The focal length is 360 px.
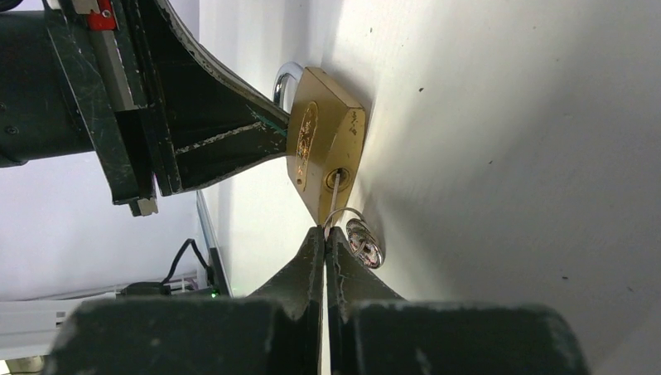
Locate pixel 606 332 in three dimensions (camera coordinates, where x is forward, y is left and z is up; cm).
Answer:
(7.8, -6.1, -3.2)

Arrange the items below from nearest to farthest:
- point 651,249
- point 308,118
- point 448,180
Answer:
1. point 651,249
2. point 448,180
3. point 308,118

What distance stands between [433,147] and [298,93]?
8.6cm

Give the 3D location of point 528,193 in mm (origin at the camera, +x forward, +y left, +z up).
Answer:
(92, -51, -2)

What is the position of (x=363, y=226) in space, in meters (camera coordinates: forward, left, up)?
(0.160, -0.015, -0.018)

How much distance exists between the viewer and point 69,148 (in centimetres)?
13.9

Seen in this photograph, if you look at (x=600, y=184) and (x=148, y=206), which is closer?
(x=600, y=184)

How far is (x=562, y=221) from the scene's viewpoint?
0.09 m

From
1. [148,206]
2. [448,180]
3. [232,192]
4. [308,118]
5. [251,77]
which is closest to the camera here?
[448,180]

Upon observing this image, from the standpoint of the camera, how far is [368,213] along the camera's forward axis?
161 mm

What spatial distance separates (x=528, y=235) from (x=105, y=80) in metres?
0.14

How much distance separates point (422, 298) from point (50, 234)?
78.8cm

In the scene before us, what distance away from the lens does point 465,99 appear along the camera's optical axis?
0.355 ft

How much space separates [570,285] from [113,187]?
6.16 inches

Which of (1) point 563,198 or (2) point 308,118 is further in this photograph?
(2) point 308,118

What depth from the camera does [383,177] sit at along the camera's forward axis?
149mm

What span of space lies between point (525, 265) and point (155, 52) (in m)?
0.14

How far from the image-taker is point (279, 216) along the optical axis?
0.28m

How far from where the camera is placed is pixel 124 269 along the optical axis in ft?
2.58

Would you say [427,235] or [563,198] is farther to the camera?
[427,235]

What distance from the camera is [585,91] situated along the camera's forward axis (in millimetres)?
79

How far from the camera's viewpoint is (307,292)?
0.262 feet

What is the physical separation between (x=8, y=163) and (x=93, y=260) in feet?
2.40
